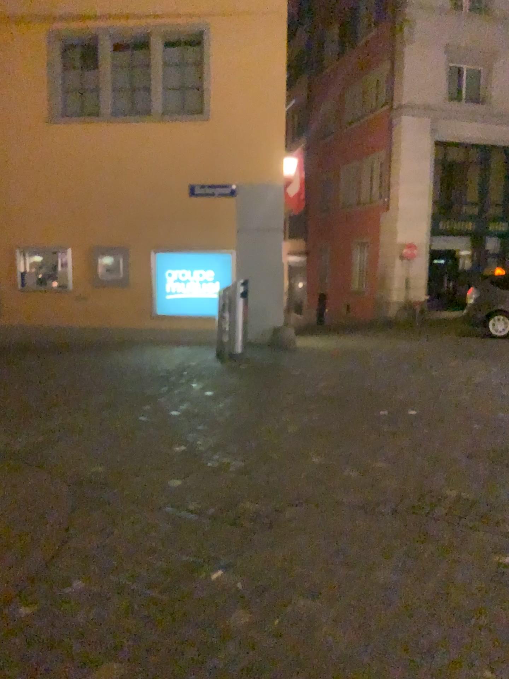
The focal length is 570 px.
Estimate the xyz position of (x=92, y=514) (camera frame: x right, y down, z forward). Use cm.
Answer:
(-95, 108, 338)

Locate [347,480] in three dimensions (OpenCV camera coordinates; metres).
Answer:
(0.64, 1.01, 3.90)

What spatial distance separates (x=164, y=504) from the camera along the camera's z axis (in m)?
3.51

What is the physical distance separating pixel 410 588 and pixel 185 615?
1.01 m

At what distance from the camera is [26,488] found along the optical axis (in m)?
3.78

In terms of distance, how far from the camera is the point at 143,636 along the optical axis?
2.28 meters

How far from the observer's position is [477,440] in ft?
15.3

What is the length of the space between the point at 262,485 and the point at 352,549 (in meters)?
0.98

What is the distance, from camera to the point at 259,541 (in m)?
3.05

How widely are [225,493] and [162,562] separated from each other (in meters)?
0.89

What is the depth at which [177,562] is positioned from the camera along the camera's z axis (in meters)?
2.83

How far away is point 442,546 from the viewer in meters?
2.95

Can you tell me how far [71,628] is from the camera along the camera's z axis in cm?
234

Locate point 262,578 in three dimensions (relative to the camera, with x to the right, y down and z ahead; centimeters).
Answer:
(4, 116, 268)

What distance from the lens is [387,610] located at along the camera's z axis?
242 cm
